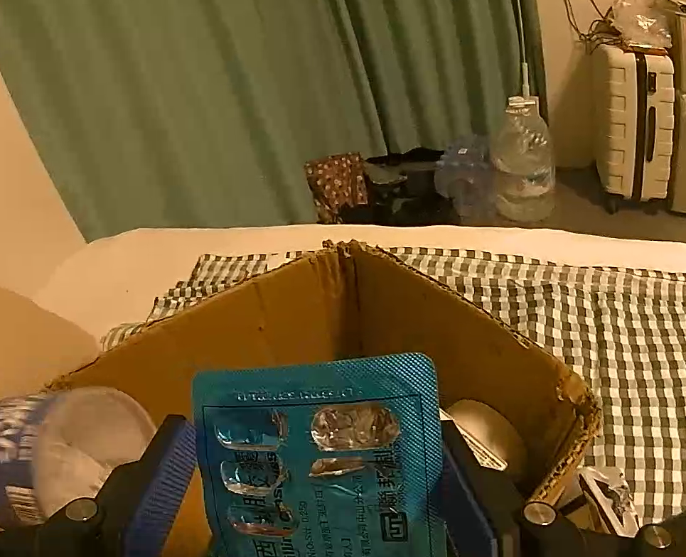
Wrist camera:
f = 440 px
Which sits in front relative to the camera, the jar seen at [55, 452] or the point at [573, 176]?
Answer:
jar seen at [55, 452]
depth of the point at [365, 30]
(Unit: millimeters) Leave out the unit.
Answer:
1827
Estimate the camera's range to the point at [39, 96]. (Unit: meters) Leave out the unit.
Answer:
0.692
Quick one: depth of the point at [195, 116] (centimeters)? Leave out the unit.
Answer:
112.2
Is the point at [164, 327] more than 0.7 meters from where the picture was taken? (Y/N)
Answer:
N
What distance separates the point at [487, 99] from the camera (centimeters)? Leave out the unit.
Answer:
184.8
